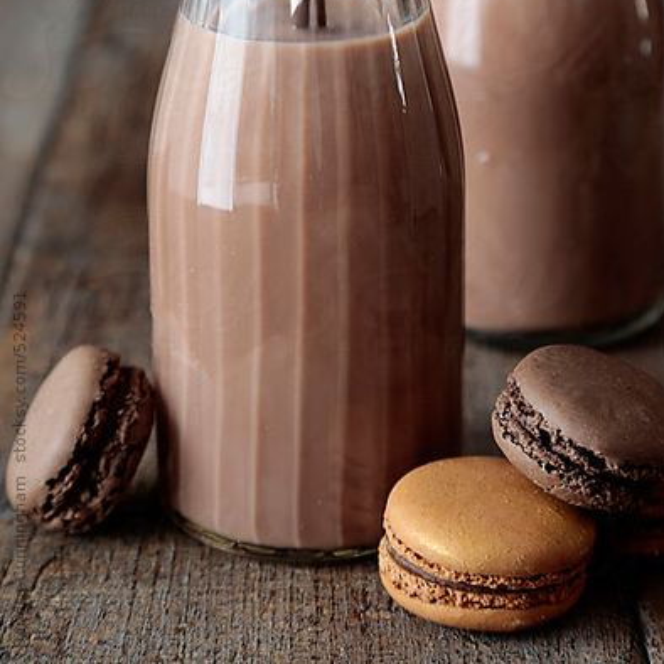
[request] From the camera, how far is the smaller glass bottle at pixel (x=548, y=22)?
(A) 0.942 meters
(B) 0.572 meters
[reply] B
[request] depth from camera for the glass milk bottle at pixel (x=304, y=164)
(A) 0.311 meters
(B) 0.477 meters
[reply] B
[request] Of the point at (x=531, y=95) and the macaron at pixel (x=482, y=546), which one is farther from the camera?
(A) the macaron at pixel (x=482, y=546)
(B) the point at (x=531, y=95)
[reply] B
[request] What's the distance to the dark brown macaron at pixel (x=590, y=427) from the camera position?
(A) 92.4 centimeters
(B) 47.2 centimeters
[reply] B
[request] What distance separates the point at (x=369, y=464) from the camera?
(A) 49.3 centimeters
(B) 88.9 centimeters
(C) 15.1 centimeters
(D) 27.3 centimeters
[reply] A
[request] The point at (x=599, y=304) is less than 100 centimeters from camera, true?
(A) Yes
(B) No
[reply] A
